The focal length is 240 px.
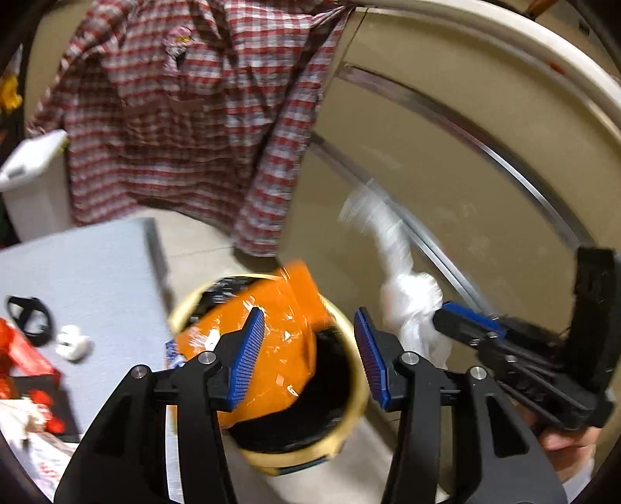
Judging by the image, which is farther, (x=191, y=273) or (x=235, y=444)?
(x=191, y=273)

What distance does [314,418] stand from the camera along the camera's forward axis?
26.2cm

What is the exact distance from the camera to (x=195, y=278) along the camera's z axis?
0.637 meters

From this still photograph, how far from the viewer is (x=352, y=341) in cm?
33.9

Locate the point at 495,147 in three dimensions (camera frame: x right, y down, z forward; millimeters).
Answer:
(239, -136, 218)

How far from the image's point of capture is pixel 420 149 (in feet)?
1.004

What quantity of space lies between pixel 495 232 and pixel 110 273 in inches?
19.89

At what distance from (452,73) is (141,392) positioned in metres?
0.440

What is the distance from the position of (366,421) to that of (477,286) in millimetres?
472

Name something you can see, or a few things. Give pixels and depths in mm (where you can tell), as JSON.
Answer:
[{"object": "white scrap", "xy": [74, 344]}, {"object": "grey table", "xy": [97, 272]}, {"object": "orange snack bag", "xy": [271, 349]}, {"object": "yellow-rimmed bin", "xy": [350, 410], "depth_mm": 262}]

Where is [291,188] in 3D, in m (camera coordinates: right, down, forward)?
(-0.046, -0.153, 0.554)

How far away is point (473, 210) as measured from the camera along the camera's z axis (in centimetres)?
26.3

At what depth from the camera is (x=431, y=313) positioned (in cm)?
15.7

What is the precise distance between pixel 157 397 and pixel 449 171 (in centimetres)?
37.0

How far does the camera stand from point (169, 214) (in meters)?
0.747

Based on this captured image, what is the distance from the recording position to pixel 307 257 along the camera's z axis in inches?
21.86

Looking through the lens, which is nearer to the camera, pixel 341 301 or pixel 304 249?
pixel 341 301
